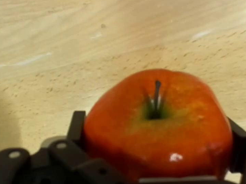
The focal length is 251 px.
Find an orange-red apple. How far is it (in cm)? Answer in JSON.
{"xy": [156, 126], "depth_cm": 11.8}
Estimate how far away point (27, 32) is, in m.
0.218
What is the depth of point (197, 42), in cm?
20.6
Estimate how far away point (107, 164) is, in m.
0.092
